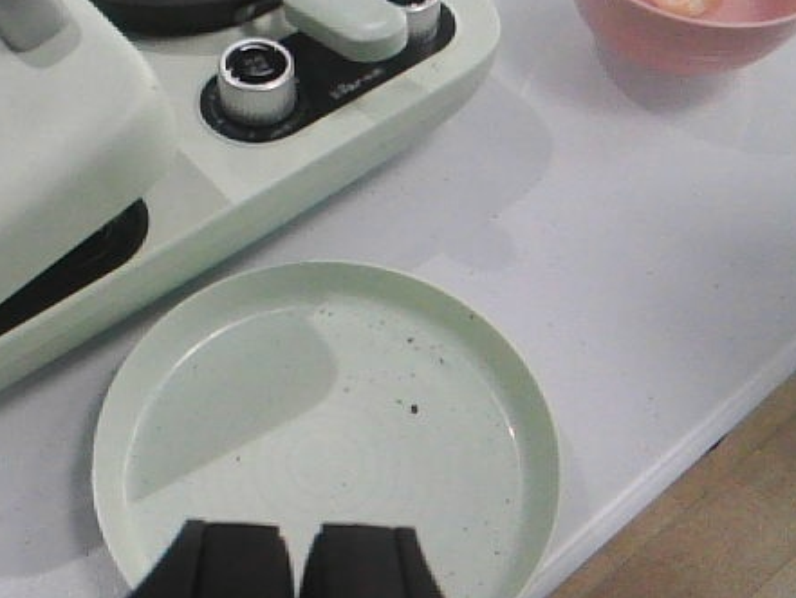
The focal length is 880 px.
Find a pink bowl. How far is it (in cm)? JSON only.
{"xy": [746, 28], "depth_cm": 42.0}
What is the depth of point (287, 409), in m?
0.378
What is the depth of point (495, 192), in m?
0.448
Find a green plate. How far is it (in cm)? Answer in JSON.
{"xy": [302, 398], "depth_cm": 38.1}
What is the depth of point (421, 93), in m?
0.398
